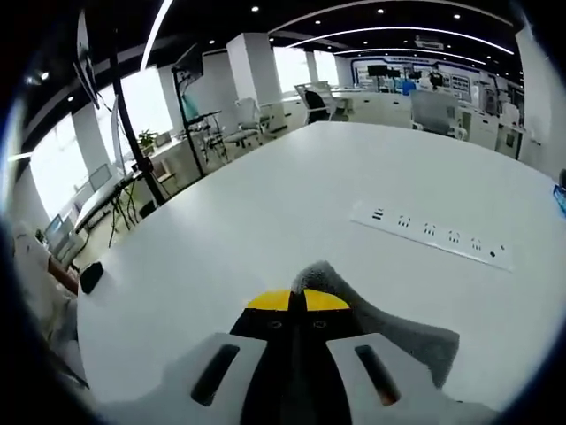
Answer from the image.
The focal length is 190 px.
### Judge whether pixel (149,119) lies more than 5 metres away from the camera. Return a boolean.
false

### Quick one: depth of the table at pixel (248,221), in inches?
12.0 inches, roughly.

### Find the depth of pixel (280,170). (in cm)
It's 45.0 centimetres away.

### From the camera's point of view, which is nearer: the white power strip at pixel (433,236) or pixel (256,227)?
It looks like the white power strip at pixel (433,236) is nearer.

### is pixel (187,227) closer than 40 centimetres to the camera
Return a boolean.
true

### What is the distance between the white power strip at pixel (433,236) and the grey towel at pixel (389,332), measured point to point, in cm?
Around 15.0 centimetres, point to point.

